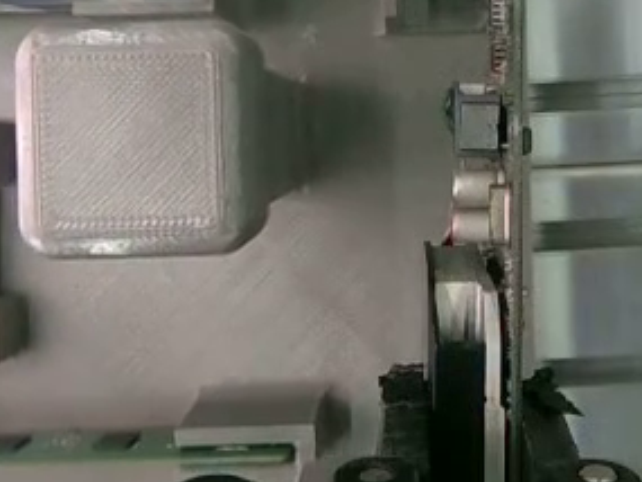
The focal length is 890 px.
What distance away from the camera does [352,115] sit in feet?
0.812

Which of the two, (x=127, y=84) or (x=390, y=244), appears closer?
(x=127, y=84)

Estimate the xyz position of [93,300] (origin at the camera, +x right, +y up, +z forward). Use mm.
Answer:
(-62, -16, 259)

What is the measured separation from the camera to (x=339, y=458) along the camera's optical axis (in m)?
0.258

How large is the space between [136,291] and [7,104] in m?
0.062

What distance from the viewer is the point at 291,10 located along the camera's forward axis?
0.245 metres

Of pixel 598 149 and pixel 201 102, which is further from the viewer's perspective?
pixel 598 149

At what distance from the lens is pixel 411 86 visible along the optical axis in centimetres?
24.5

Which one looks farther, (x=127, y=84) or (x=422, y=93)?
(x=422, y=93)

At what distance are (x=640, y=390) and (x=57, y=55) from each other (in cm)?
20.2

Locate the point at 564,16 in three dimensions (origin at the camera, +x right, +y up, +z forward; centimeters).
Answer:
(7.0, 6.4, 24.3)

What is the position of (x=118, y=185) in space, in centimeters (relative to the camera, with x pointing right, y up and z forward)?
(-2.4, 0.7, 10.9)

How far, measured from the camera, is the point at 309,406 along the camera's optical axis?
0.814 feet

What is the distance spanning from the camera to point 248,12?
0.245m

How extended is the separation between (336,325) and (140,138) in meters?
0.153

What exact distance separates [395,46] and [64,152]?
0.150 m

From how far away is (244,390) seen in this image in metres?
0.259

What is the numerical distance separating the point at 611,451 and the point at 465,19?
0.131m

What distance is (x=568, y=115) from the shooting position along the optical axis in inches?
9.73

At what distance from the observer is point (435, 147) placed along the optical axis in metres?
0.247

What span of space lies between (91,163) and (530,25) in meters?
0.169

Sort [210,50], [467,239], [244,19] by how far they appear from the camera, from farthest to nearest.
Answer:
[244,19] > [467,239] > [210,50]

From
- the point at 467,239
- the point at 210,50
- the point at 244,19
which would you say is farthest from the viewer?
the point at 244,19
